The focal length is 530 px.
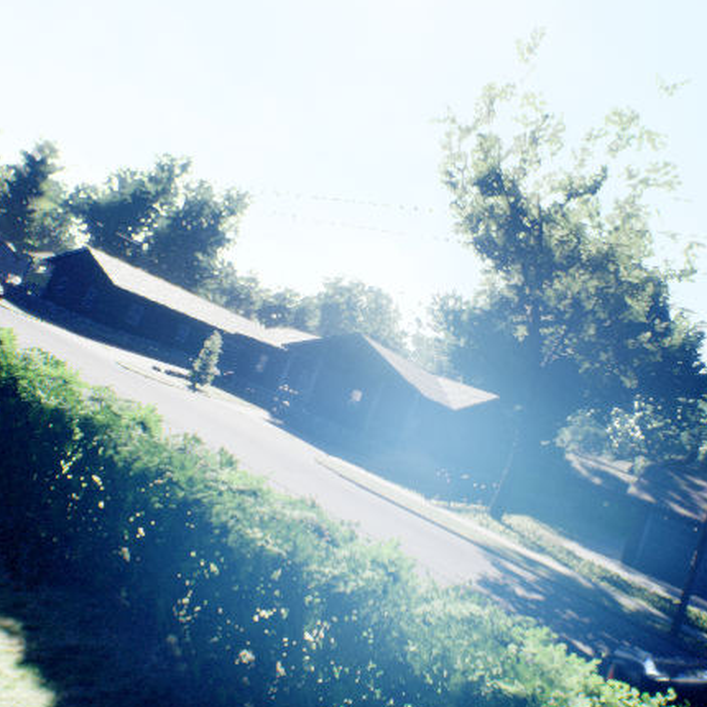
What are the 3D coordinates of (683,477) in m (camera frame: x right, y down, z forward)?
(19.24, 7.25, 28.64)

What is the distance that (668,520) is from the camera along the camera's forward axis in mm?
24948

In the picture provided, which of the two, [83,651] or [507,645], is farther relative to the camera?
[83,651]

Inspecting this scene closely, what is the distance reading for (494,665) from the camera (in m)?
3.81

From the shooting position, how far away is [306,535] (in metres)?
5.07

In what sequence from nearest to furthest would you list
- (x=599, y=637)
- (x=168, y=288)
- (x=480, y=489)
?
(x=599, y=637) < (x=480, y=489) < (x=168, y=288)

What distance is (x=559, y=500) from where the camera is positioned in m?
41.3

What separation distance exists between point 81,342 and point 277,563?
34.1 meters

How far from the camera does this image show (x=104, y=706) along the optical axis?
461cm

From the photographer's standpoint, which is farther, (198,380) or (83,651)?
(198,380)

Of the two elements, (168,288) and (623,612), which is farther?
(168,288)

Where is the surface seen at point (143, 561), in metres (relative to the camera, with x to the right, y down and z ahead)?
(-2.23, 2.26, 5.94)

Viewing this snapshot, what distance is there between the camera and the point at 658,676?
6.18 m

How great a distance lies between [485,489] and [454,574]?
16025mm

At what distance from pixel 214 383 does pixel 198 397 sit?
1160 cm

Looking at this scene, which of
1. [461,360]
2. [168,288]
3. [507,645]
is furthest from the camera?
[461,360]

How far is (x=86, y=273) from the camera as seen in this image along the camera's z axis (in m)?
48.0

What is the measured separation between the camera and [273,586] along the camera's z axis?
493cm

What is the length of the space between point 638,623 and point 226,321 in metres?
48.0

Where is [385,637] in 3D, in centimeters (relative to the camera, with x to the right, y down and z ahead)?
(28, 232, 425)

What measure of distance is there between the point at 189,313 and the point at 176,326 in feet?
5.76

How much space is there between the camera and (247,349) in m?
45.3

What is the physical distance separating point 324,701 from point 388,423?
3173 centimetres
